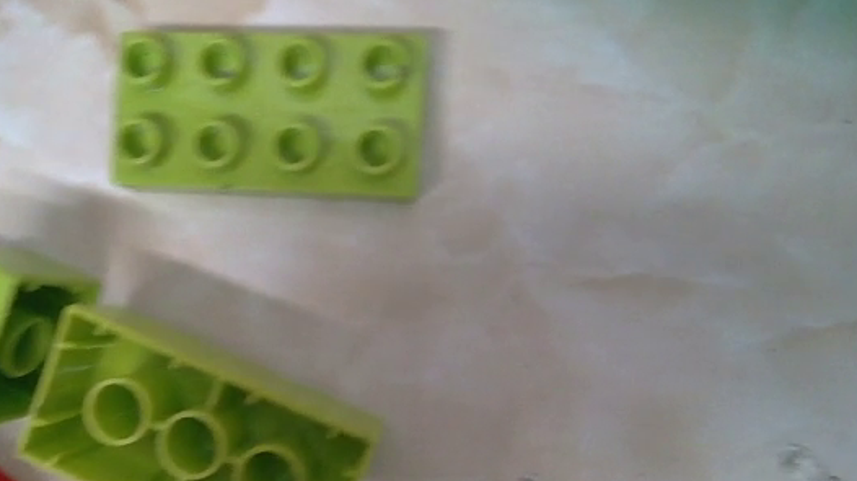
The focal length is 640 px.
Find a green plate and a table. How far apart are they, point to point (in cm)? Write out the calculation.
Green plate: at (274, 113), depth: about 12.7 cm
Table: at (670, 310), depth: about 12.9 cm
Difference in the image plane: about 8.9 cm
Depth difference = 12.9 - 12.7 = 0.2 cm
Straight-line distance = sqrt(difference in the image plane^2 + depth difference^2) = sqrt(8.9^2 + 0.2^2) = 8.9 cm
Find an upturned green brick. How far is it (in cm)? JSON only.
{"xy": [199, 442], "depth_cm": 12.5}
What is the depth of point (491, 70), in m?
0.132
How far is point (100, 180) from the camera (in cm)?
14.4
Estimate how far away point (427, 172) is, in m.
0.134
